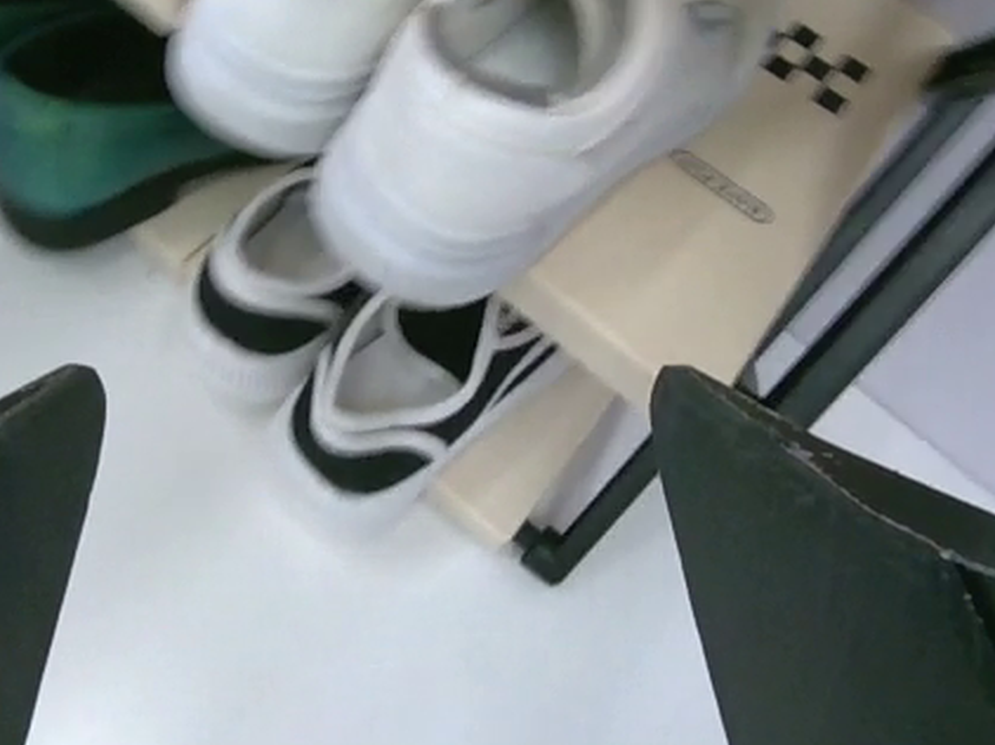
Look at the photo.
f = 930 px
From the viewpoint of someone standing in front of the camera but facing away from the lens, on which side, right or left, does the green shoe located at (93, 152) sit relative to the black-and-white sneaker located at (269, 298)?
left

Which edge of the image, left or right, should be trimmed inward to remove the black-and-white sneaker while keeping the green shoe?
right

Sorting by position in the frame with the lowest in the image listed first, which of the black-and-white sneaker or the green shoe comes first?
the black-and-white sneaker

